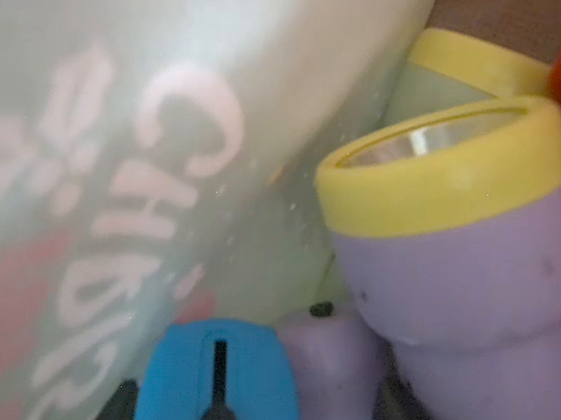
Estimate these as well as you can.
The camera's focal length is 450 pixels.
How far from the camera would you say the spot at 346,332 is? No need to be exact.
11 centimeters.
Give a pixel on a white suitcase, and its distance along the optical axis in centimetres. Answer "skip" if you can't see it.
skip
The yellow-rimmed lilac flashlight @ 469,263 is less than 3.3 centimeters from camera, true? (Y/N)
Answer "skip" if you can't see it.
N.
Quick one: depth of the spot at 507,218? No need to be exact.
7 centimeters.
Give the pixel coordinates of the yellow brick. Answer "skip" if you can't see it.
skip
